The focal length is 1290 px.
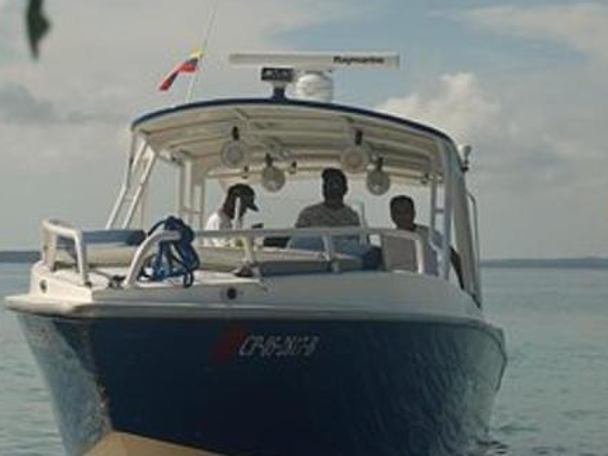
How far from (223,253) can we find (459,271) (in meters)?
2.57

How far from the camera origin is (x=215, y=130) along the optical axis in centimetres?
1084

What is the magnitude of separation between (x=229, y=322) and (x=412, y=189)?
4.60 m

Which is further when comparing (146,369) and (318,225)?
(318,225)

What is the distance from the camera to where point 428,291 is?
9376 mm

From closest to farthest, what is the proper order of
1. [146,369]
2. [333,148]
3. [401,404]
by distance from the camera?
1. [146,369]
2. [401,404]
3. [333,148]

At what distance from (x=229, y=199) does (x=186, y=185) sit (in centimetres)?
72

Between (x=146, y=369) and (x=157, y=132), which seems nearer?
(x=146, y=369)

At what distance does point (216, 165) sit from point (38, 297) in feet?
11.2

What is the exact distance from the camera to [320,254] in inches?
338

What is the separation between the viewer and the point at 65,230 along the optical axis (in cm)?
834

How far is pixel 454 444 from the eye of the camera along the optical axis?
11128 millimetres

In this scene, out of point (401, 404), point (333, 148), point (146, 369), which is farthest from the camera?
point (333, 148)

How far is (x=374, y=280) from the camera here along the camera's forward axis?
28.5 feet

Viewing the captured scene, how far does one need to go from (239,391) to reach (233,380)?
0.36ft

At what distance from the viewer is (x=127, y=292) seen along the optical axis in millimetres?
7820

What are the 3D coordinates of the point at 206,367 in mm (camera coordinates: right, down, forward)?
(-604, 860, 7947)

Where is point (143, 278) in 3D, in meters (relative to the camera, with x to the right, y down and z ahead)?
(-1.03, 0.32, 8.19)

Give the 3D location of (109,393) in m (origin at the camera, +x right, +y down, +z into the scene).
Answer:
(-1.21, 1.03, 7.99)

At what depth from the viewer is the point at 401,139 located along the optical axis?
1064cm

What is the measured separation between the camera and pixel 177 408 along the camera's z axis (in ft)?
26.4

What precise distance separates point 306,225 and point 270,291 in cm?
234
